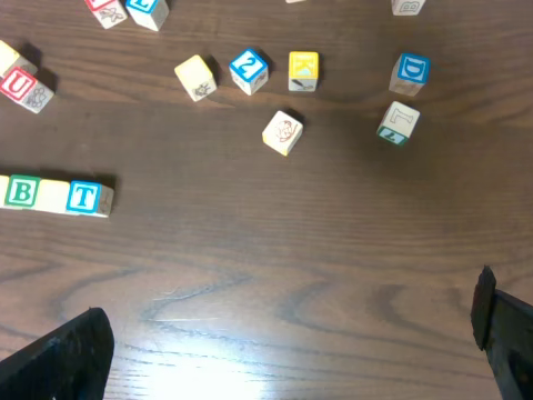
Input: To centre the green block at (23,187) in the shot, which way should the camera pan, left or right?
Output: Left
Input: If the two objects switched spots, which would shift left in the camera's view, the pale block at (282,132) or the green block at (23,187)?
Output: The pale block
